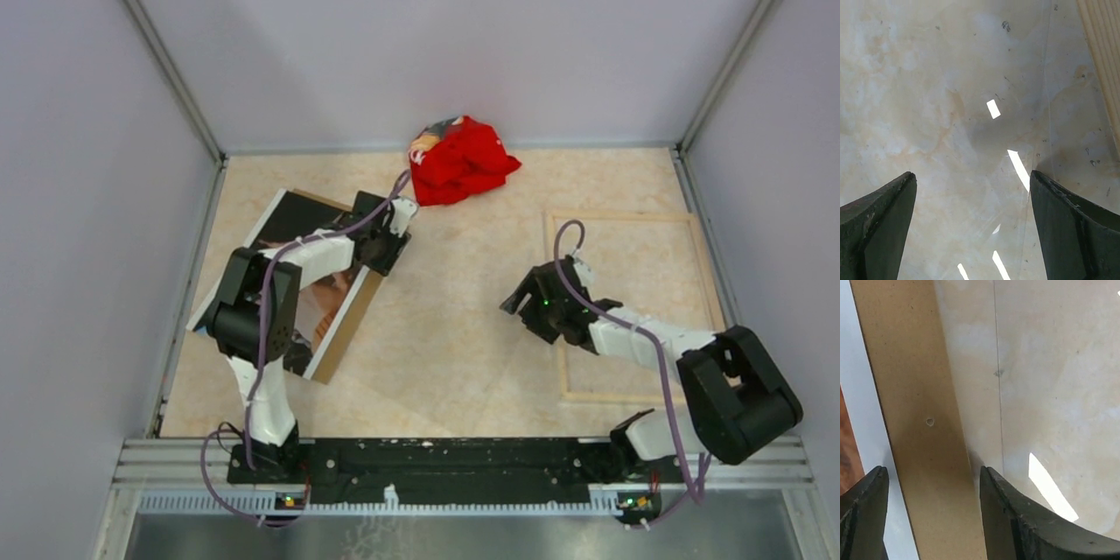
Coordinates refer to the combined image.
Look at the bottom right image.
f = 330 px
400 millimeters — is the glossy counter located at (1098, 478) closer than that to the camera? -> Yes.
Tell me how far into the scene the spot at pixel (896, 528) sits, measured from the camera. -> 159 millimeters.
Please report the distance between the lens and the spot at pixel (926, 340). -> 138 millimeters.
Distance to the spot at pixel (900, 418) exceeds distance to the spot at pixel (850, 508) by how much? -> 58 millimeters.
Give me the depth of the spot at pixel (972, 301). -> 137 millimeters.
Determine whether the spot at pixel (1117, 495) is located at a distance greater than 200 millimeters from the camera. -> No.
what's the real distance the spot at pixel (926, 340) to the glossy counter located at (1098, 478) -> 98 millimeters.
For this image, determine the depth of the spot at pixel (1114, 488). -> 155 millimeters.
